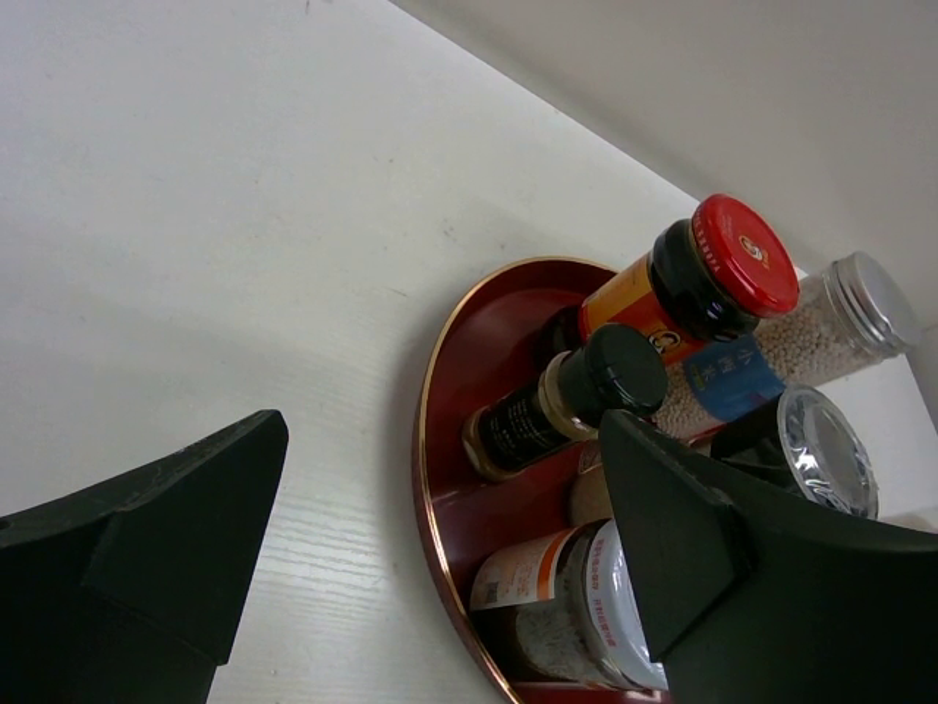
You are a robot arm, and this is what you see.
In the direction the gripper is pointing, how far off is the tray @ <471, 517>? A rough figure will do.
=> 4 centimeters
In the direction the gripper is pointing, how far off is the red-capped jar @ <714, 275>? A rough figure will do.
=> 11 centimeters
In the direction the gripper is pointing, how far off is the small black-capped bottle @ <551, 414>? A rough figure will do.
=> 6 centimeters
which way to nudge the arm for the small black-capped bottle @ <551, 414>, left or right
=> right
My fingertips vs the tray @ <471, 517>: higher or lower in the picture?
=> higher
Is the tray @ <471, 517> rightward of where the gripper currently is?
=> yes
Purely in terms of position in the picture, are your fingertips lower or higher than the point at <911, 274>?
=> lower
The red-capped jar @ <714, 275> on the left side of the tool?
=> no
